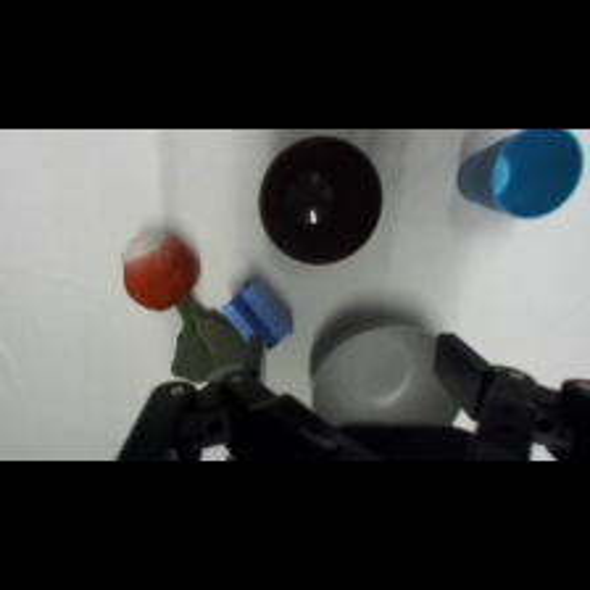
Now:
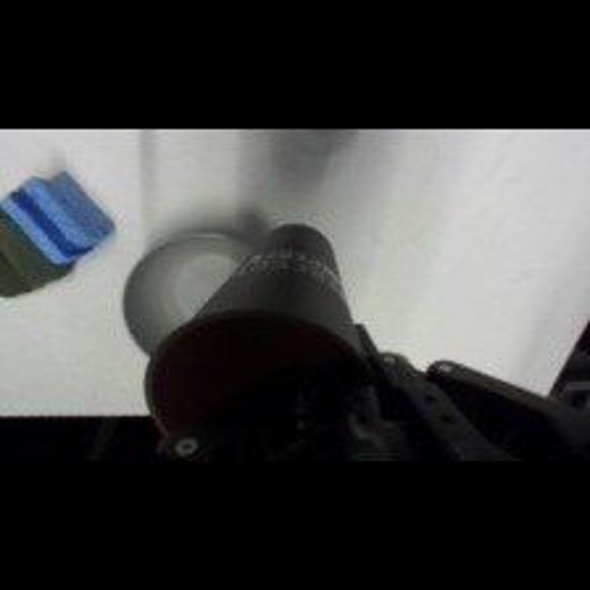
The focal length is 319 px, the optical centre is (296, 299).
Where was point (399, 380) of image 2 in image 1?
on the gripper
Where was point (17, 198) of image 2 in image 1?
[236, 304]
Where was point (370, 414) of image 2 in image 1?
on the gripper
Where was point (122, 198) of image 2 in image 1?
[299, 293]
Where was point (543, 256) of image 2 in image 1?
out of view
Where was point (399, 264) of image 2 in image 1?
[550, 337]
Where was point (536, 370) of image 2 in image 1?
out of view
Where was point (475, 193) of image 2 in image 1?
out of view
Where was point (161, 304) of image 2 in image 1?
[328, 384]
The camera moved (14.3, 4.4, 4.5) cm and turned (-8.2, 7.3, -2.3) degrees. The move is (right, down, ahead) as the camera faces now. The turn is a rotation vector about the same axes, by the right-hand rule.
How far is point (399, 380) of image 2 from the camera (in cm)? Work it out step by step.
In image 1: it moves with the camera, so can't triangulate
Depth by eye ≈ 10.4 cm
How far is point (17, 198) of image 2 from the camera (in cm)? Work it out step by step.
In image 1: (236, 304)
Lens distortion: small
With the camera's turn undone = (236, 304) rotated by (8.2, -7.3, 2.3) degrees = (193, 254)
Parallax in x = 193 - 17 = 176 px
Pixels from centre = 193 - 296 = -103 px
Depth = (focal length × move right - pixels from centre × move ahead) / parallax = (319 × 14.3 - (-103) × 4.5) / 176 = (4561.7 - (-463.5)) / 176 = 5025.2 / 176 = 28.6 cm
